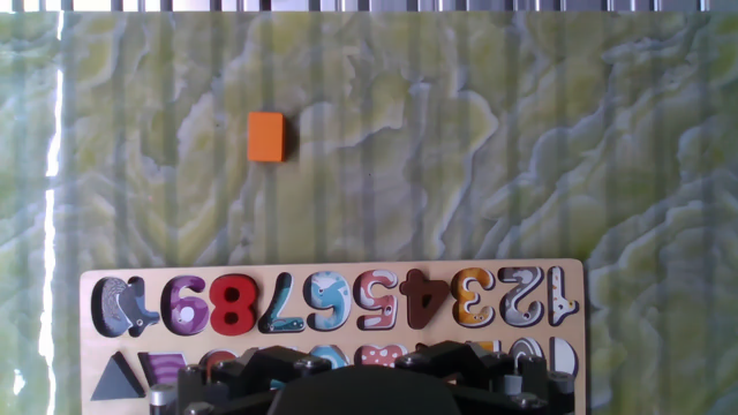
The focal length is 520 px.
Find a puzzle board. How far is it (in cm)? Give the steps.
Location: (354, 312)
Edges: (81, 337), (585, 336)
Size in the image = sqrt((585 - 81)**2 + (337 - 336)**2) = 504 px
Physical size ~ 40.4 cm
Distance = focal length * physical size / size in the image = 520 * 40.4 / 504 = 41.7 cm
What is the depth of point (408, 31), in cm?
42.8
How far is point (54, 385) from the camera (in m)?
0.42
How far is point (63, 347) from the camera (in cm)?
42.1
